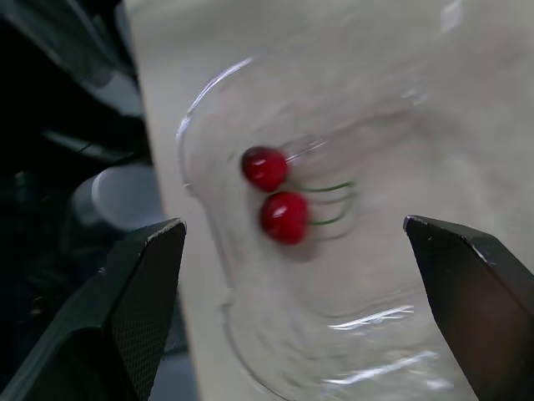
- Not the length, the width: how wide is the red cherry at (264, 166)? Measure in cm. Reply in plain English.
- It measures about 2.8cm.
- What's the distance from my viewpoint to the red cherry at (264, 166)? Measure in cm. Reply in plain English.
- The depth is 19.2cm.
